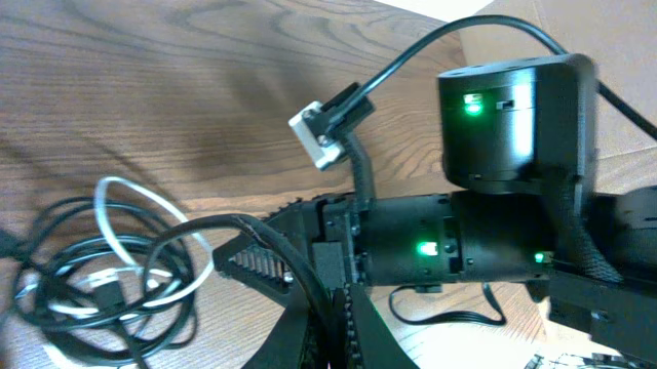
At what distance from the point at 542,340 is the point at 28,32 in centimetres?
103.8

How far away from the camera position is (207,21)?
411 millimetres

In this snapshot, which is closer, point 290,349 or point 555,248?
point 290,349

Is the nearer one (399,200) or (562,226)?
(562,226)

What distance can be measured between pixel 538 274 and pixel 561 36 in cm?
71.2

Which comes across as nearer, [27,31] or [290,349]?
[290,349]

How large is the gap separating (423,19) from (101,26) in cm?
63.6

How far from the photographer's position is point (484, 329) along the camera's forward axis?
64.0 centimetres

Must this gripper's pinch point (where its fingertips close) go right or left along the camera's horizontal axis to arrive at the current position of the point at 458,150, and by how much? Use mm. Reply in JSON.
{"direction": "right", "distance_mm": 64}

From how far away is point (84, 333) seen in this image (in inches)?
11.01

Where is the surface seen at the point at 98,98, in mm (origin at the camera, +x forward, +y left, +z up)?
(321, 227, 84)

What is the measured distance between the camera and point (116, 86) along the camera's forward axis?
1.092 feet

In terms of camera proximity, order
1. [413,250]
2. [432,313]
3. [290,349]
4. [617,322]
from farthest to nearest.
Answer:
[432,313], [413,250], [617,322], [290,349]

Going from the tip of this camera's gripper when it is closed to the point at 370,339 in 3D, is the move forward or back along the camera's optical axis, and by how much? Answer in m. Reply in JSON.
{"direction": "back", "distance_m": 0.031}

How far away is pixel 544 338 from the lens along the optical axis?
0.78 metres

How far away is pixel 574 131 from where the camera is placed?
139 millimetres

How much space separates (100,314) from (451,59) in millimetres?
807

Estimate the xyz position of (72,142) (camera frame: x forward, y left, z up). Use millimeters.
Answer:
(301, 236, 38)

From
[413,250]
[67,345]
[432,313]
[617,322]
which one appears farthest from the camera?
[432,313]

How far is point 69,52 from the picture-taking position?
0.31m

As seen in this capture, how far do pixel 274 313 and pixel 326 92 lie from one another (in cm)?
32.2

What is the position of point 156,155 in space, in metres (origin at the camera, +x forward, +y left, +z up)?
(0.343, 0.181, 0.031)

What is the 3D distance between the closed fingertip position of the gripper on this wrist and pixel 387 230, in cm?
10.1

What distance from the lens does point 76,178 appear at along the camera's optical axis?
0.976 feet

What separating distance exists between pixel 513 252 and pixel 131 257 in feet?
1.01

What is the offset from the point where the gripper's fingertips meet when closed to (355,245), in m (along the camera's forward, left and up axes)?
(0.096, -0.015, -0.001)

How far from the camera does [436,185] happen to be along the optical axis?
64.0 centimetres
